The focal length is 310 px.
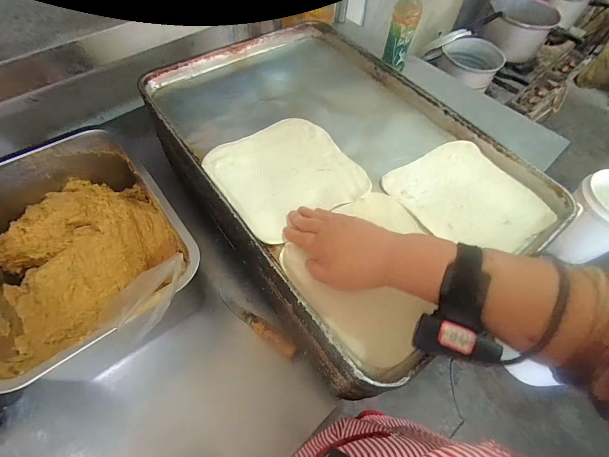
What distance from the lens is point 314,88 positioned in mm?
583

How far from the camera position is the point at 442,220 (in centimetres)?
42.6

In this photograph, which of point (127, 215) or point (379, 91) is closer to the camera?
point (127, 215)

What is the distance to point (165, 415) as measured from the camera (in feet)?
1.555

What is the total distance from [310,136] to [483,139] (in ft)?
0.900

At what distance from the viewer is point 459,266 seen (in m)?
0.291

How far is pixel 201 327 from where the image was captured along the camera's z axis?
1.739ft

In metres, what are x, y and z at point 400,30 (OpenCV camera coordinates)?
(0.239, -0.492, 0.780)

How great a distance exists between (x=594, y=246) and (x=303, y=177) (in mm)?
1590

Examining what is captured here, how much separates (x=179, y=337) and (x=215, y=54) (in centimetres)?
50.9

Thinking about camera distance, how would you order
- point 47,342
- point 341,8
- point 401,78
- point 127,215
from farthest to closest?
point 341,8 > point 401,78 > point 127,215 > point 47,342

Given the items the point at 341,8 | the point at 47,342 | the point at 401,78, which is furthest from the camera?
the point at 341,8

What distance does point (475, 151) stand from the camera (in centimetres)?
50.6

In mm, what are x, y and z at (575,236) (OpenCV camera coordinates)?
(1222, 36, 1419)

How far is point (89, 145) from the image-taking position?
1.776 feet

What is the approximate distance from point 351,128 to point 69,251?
497 millimetres

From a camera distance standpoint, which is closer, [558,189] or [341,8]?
[558,189]

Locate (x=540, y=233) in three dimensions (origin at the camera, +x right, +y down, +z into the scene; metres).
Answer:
(0.323, 0.006, 0.431)

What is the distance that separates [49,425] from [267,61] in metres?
0.694

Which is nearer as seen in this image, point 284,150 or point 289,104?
point 284,150

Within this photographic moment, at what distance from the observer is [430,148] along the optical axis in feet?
1.672

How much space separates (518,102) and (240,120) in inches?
69.18

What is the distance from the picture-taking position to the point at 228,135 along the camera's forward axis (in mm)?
516
